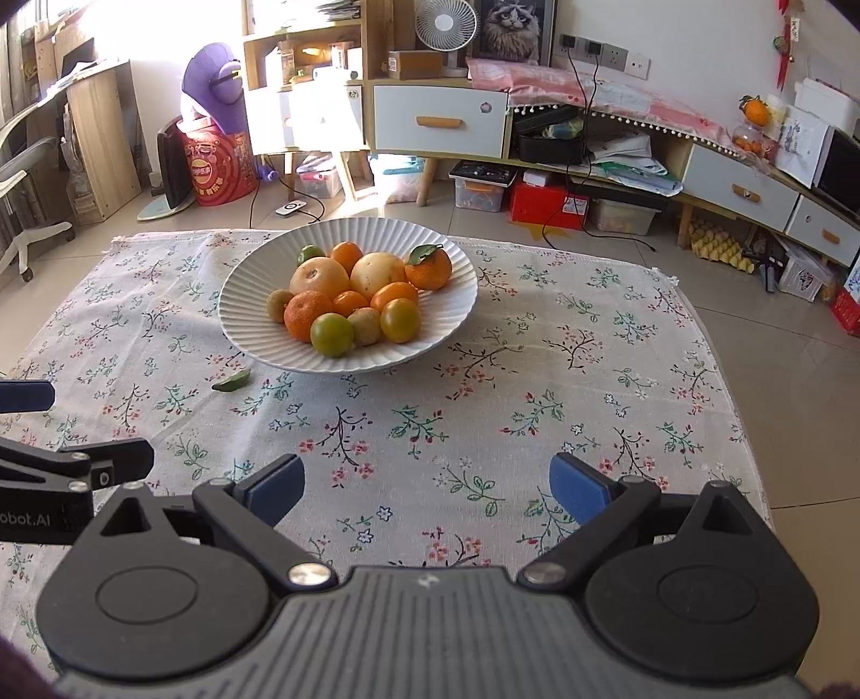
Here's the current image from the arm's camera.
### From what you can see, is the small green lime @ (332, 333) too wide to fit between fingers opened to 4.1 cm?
Nope.

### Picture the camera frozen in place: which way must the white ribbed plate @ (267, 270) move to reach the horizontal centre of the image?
right

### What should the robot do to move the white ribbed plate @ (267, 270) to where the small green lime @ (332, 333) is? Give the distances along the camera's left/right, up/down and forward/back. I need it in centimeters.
right 8.3, down 6.5 and back 7.8

